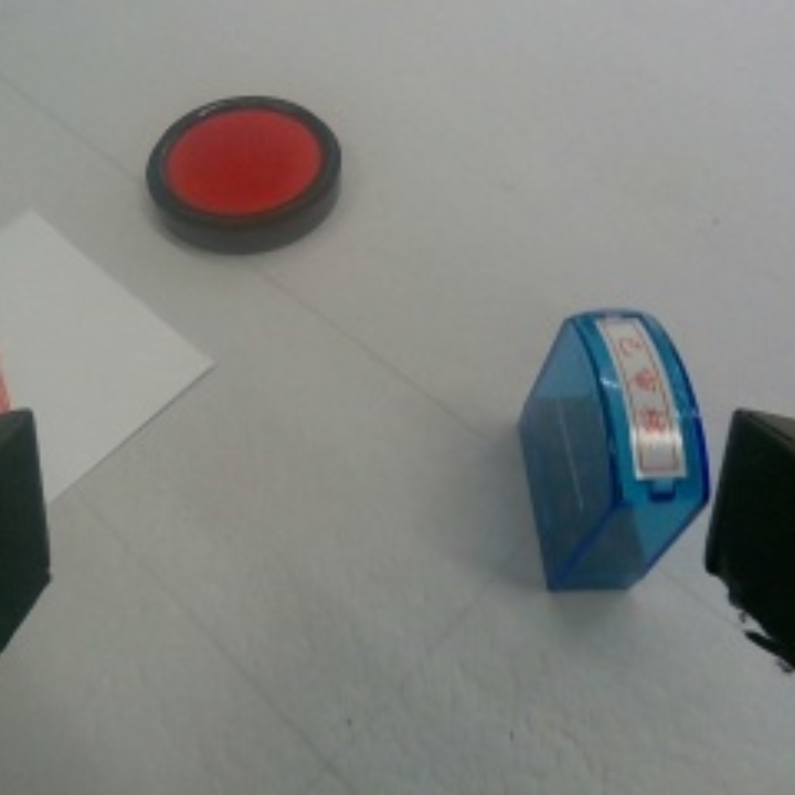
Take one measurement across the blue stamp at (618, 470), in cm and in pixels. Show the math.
Actual span ~ 6.5 cm
Opposite edges: (592, 311), (637, 582)
Span in pixels = sqrt((637 - 592)**2 + (582 - 311)**2) = 275 px
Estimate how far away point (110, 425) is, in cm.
21.4
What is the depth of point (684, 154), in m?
0.259
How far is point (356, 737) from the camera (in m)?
0.166
